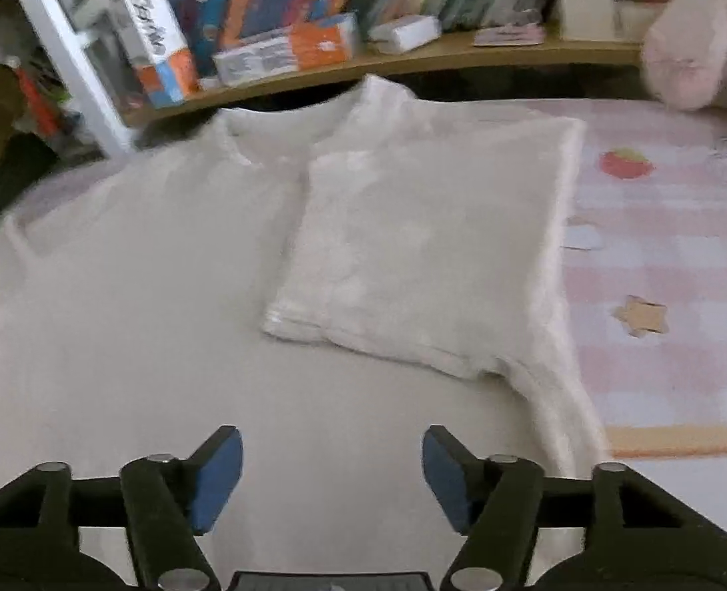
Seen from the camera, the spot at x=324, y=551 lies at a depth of 0.175 metres.
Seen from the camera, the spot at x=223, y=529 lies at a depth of 0.190 metres.
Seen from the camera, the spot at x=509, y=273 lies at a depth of 0.245 metres.
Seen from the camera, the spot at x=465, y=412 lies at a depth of 0.204 metres.
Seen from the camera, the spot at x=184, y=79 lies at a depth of 0.508 metres.
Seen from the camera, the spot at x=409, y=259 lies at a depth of 0.276 metres.
